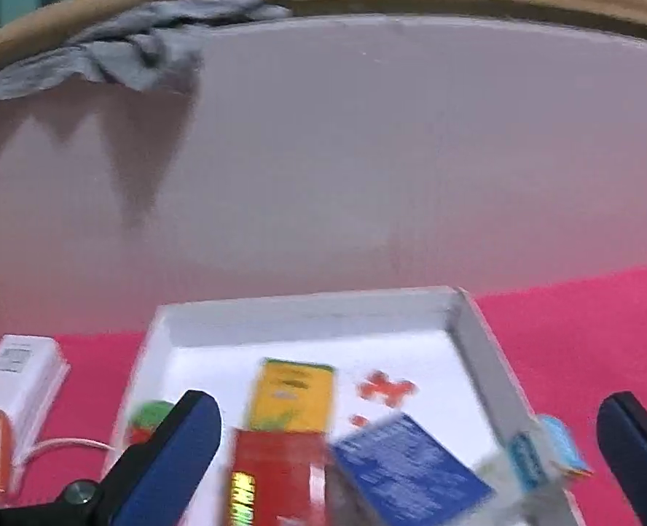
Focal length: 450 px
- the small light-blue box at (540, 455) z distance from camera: 19.3 cm
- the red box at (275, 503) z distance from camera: 19.6 cm
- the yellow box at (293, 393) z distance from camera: 28.2 cm
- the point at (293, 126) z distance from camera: 32.1 cm
